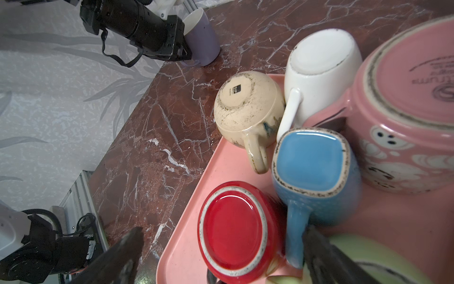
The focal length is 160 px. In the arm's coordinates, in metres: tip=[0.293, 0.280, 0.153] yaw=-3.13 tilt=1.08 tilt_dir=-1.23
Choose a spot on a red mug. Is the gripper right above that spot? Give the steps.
Red mug: pixel (242, 216)
Spot straight below the gripper: (253, 236)
Error right in the picture ≈ -0.009 m
Error up in the picture ≈ 0.015 m
Picture right, in the arm's axes = (cos(yaw), sin(yaw)) = (cos(-3.13), sin(-3.13)) = (-1.000, -0.012)
Picture up, in the arm's axes = (-sin(yaw), cos(yaw)) = (0.012, -1.000)
Move = error right × picture right + error up × picture up = -0.009 × (-1.000, -0.012) + 0.015 × (0.012, -1.000) = (0.009, -0.015) m
Goal = tip + move = (0.293, 0.280) + (0.009, -0.015) = (0.302, 0.265) m
Distance to move = √(0.009² + (-0.015)²) = 0.017 m
Lined up (within 0.02 m)? 0.017 < 0.02, so yes
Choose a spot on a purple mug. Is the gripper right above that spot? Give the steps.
Purple mug: pixel (201, 37)
Spot straight below the gripper: (253, 236)
Error right in the picture ≈ -0.089 m
Error up in the picture ≈ 0.380 m
Picture right, in the arm's axes = (cos(yaw), sin(yaw)) = (cos(-3.13), sin(-3.13)) = (-1.000, -0.012)
Picture up, in the arm's axes = (-sin(yaw), cos(yaw)) = (0.012, -1.000)
Move = error right × picture right + error up × picture up = -0.089 × (-1.000, -0.012) + 0.380 × (0.012, -1.000) = (0.094, -0.379) m
Goal = tip + move = (0.293, 0.280) + (0.094, -0.379) = (0.387, -0.099) m
Distance to move = √(0.094² + (-0.379)²) = 0.390 m
Lined up (within 0.02 m)? 0.390 ≥ 0.02, so no
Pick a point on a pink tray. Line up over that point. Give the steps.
Pink tray: pixel (407, 222)
Spot straight below the gripper: (253, 236)
Error right in the picture ≈ 0.124 m
Error up in the picture ≈ 0.010 m
Picture right, in the arm's axes = (cos(yaw), sin(yaw)) = (cos(-3.13), sin(-3.13)) = (-1.000, -0.012)
Picture up, in the arm's axes = (-sin(yaw), cos(yaw)) = (0.012, -1.000)
Move = error right × picture right + error up × picture up = 0.124 × (-1.000, -0.012) + 0.010 × (0.012, -1.000) = (-0.124, -0.011) m
Goal = tip + move = (0.293, 0.280) + (-0.124, -0.011) = (0.169, 0.269) m
Distance to move = √((-0.124)² + (-0.011)²) = 0.124 m
Lined up already (within 0.02 m)? 0.124 ≥ 0.02, so no
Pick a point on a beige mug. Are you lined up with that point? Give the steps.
Beige mug: pixel (249, 104)
Spot straight below the gripper: (253, 236)
Error right in the picture ≈ 0.012 m (measured in the arm's xy plane; from this camera angle, the point appears left of the landing spot)
Error up in the picture ≈ 0.129 m
Picture right, in the arm's axes = (cos(yaw), sin(yaw)) = (cos(-3.13), sin(-3.13)) = (-1.000, -0.012)
Picture up, in the arm's axes = (-sin(yaw), cos(yaw)) = (0.012, -1.000)
Move = error right × picture right + error up × picture up = 0.012 × (-1.000, -0.012) + 0.129 × (0.012, -1.000) = (-0.010, -0.129) m
Goal = tip + move = (0.293, 0.280) + (-0.010, -0.129) = (0.283, 0.151) m
Distance to move = √((-0.010)² + (-0.129)²) = 0.129 m
Lined up (within 0.02 m)? 0.129 ≥ 0.02, so no
